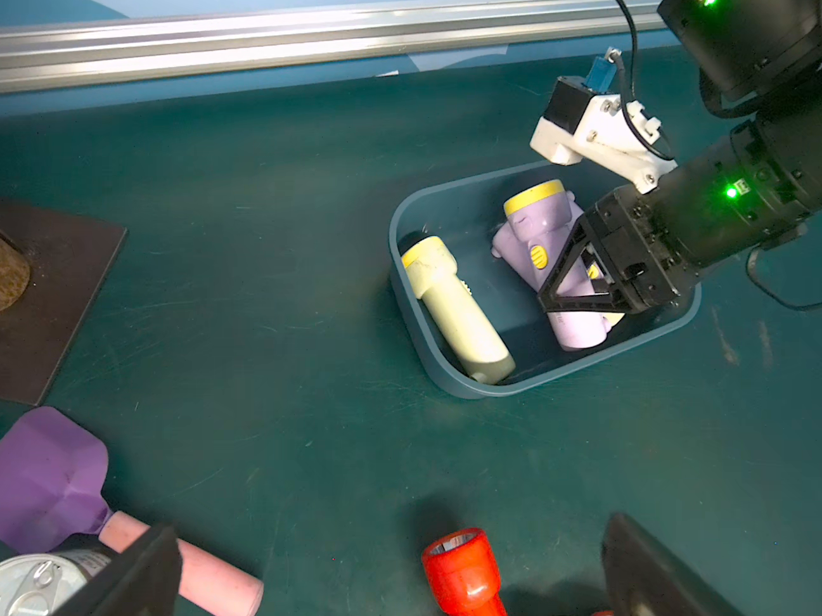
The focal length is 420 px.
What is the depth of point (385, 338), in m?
0.351
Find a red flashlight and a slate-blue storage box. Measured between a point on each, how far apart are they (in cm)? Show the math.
Red flashlight: at (466, 584), depth ≈ 25.4 cm
Slate-blue storage box: at (404, 292), depth ≈ 30.4 cm
Offset in the image plane ≈ 16.5 cm
Depth offset = 30.4 − 25.4 = 5.0 cm
Total distance = √(offset in the image plane² + depth offset²) = √(16.5² + 5.0²) = 17.2 cm
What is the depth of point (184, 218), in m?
0.368
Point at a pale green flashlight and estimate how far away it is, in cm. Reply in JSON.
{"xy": [453, 308], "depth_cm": 32.5}
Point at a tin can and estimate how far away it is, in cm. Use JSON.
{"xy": [31, 590], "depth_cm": 21.1}
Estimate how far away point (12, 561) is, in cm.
21.3
